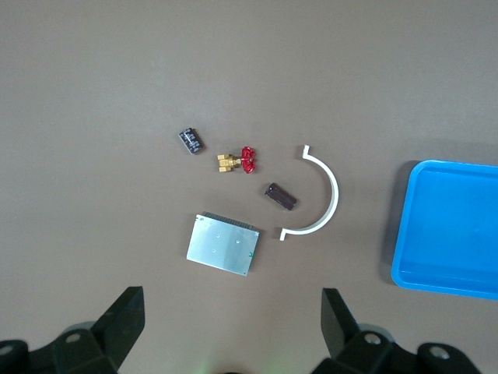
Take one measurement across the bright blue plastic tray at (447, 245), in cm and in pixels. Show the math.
True size ≈ 26.1 cm
Opposite edges: (443, 292), (457, 163)
Size in the image = sqrt((457 - 443)^2 + (292 - 163)^2) = 130 px
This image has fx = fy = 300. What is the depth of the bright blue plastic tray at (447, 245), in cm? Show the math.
Depth = focal length * true size / size in the image = 300 * 26.1 / 130 = 60.2 cm
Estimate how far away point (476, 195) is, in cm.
59.7
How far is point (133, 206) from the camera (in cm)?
64.6
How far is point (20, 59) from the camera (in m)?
0.609
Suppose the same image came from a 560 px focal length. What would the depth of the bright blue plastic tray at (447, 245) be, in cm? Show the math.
Depth = focal length * true size / size in the image = 560 * 26.1 / 130 = 112.4 cm
